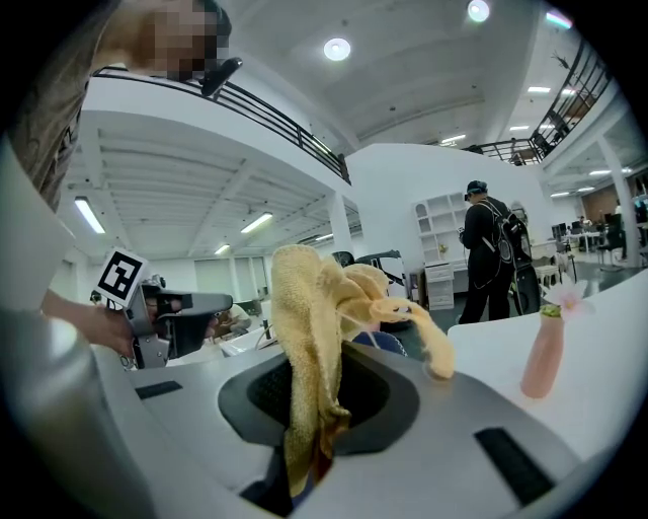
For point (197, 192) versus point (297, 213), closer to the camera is point (197, 192).
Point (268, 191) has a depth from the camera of 2.49m.
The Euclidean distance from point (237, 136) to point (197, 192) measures 1.40m.
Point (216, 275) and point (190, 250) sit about 1.29m from each other.
